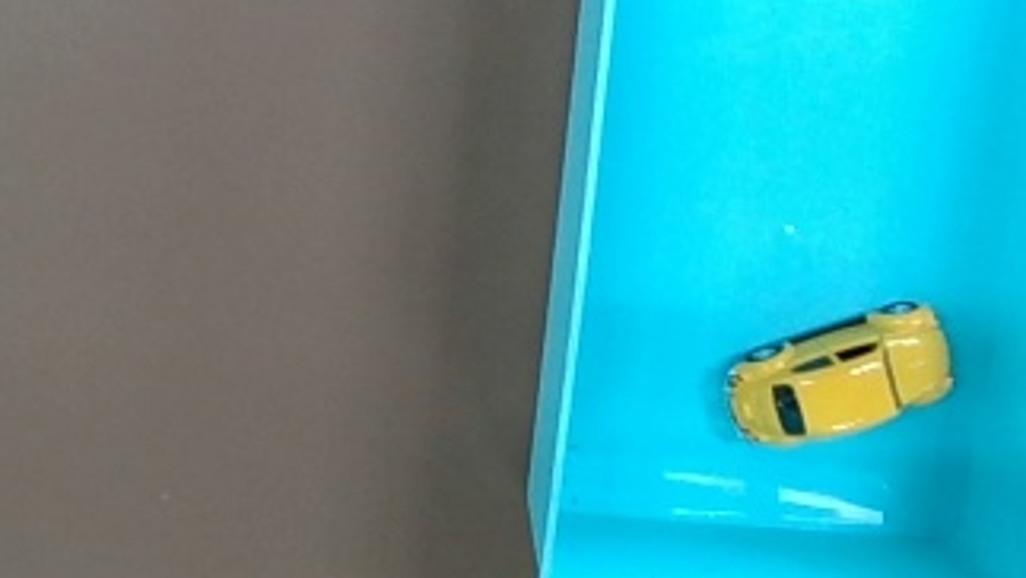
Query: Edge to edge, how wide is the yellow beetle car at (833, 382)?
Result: roughly 4.8 cm
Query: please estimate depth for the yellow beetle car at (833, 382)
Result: roughly 56.8 cm
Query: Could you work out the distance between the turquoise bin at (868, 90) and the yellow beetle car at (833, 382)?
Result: roughly 13.9 cm
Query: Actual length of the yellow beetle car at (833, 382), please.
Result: roughly 10.5 cm
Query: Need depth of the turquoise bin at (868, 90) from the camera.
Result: roughly 58.3 cm
